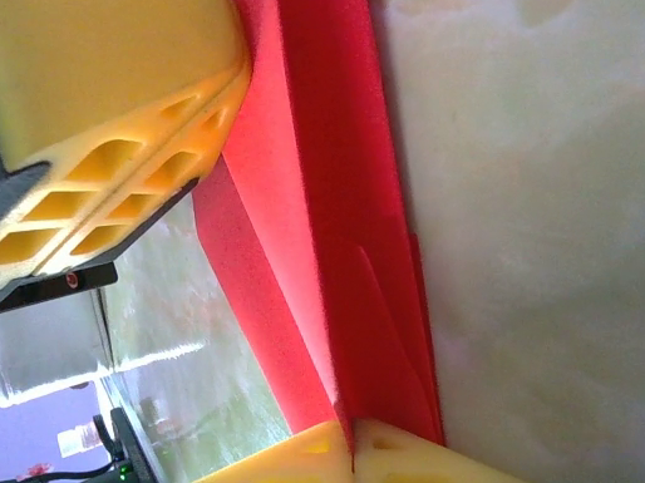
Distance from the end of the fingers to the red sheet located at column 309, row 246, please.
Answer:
3.8 cm
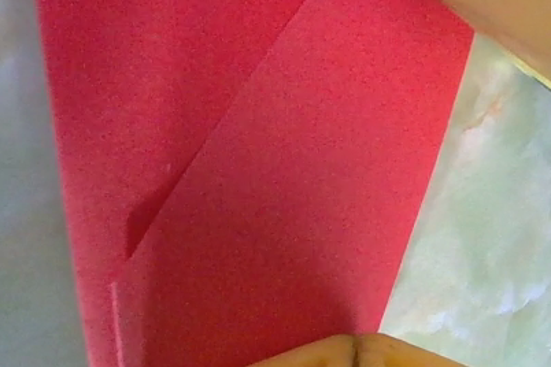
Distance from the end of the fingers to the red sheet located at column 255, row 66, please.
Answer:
5.1 cm
